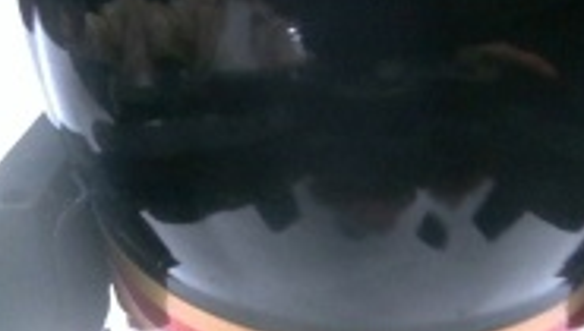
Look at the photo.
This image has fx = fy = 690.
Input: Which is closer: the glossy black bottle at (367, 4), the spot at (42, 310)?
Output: the glossy black bottle at (367, 4)
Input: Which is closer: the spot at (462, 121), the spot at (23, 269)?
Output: the spot at (462, 121)
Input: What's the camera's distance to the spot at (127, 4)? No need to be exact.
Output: Around 2in.
